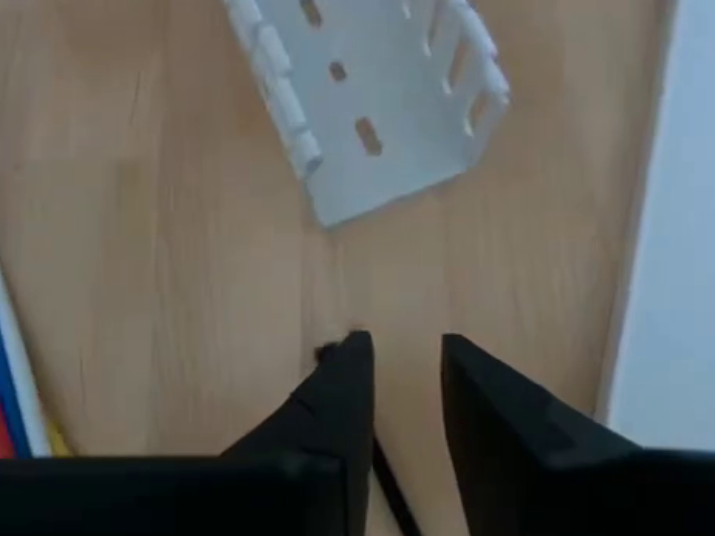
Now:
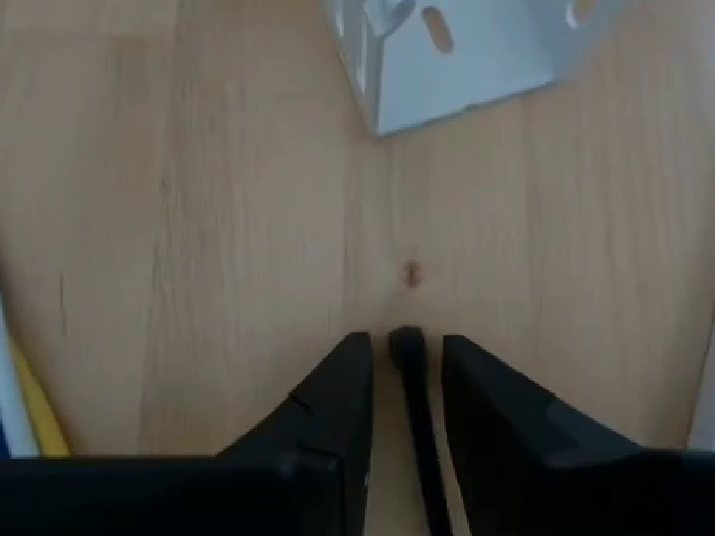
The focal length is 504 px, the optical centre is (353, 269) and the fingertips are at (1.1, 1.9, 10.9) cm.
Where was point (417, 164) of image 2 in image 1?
[356, 248]
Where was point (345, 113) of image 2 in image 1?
[300, 207]
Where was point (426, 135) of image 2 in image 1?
[363, 223]
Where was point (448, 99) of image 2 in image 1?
[377, 194]
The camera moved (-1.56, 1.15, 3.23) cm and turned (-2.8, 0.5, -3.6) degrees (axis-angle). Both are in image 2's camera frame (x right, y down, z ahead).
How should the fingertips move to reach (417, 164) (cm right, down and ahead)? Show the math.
Match in image 1: (356, 248)
Lens distortion: small
Without the rotation = (356, 248) rotated by (2.8, -0.5, 3.6) degrees = (354, 223)
Shift in x = 354 − 417 = -63 px
Pixels from centre = 354 − 353 = 1 px
Depth = (focal length × move right − pixels from centre × move ahead) / shift = (504 × (-1.56) − 1 × 3.23) / (-63) = (-786.24 − 3.23) / (-63) = -789.47 / (-63) = 12.5 cm
Right of the camera = (x − centre x) × depth / focal length = (417 − 353) × 12.5 / 504 = 1.6 cm
Down from the camera = (y − centre y) × depth / focal length = (164 − 269) × 12.5 / 504 = -2.6 cm
Offset = (right, down, depth) − fingertips = (1.6, -2.6, 12.5) − (1.1, 1.9, 10.9) = (0.5, -4.5, 1.6) cm
Between the fingers? no
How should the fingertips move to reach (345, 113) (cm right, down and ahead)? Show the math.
Match in image 1: (300, 207)
Lens distortion: small
Without the rotation = (300, 207) rotated by (2.8, -0.5, 3.6) degrees = (300, 178)
Shift in y = 178 − 113 = 65 px
Pixels from centre = 178 − 269 = -91 px
Depth = (focal length × move down − pixels from centre × move ahead) / shift = (504 × 1.15 − (-91) × 3.23) / 65 = (579.6 − (-293.93)) / 65 = 873.53 / 65 = 13.4 cm
Right of the camera = (x − centre x) × depth / focal length = (345 − 353) × 13.4 / 504 = -0.2 cm
Down from the camera = (y − centre y) × depth / focal length = (113 − 269) × 13.4 / 504 = -4.1 cm
Offset = (right, down, depth) − fingertips = (-0.2, -4.1, 13.4) − (1.1, 1.9, 10.9) = (-1.3, -6.0, 2.5) cm
Between the fingers? no
